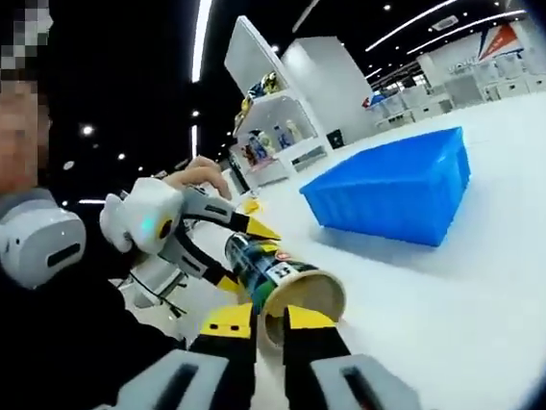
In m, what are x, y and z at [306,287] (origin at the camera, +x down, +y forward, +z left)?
(0.067, 0.155, -0.027)

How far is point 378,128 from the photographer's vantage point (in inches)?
94.97

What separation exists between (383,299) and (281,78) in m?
1.439

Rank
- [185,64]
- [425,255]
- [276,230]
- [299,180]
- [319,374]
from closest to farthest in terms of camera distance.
[319,374], [425,255], [276,230], [299,180], [185,64]

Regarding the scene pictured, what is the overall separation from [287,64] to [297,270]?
11.884 feet

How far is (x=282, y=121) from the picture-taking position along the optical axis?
144.0cm

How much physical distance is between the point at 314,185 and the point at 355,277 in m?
0.186

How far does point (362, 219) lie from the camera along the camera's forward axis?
9.15 inches

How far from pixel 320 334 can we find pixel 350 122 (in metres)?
2.987

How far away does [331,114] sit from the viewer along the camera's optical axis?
8.829 feet

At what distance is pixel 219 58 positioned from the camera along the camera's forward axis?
2.624 m

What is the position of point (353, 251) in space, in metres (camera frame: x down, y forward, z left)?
(0.056, 0.227, -0.097)

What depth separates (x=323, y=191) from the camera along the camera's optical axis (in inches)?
10.58

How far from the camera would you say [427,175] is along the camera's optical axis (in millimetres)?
124

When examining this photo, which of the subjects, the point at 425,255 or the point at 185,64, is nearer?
the point at 425,255

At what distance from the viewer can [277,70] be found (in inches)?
47.02

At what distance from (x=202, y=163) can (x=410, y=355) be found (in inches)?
12.01

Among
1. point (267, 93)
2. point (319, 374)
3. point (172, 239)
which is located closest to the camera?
point (319, 374)

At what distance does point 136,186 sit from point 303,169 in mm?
1129

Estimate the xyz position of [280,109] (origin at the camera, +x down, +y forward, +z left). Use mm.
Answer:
(-708, 1385, -54)

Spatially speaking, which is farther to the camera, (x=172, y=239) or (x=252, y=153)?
(x=252, y=153)

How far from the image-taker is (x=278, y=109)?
54.89 inches

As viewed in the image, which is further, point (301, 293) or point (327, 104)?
point (327, 104)
